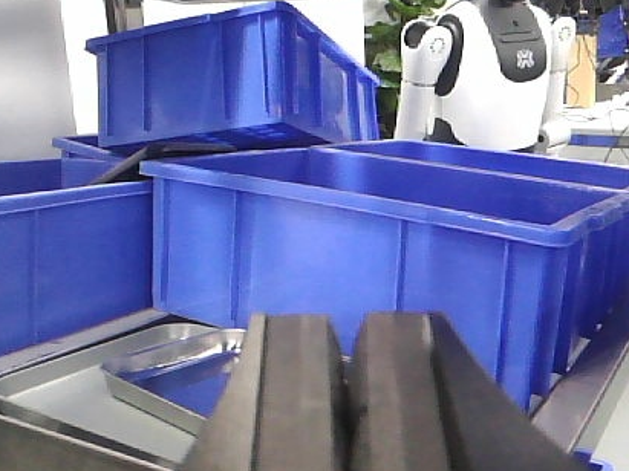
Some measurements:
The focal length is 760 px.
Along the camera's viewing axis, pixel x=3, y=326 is 73.8 centimetres out.
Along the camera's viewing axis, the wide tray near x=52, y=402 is 67.2 centimetres out.
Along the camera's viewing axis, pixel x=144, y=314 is 85.3 centimetres out.
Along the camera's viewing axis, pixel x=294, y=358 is 10.4 centimetres out.
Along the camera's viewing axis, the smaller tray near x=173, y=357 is 75.5 centimetres out.
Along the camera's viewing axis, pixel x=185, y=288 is 84.1 centimetres out.
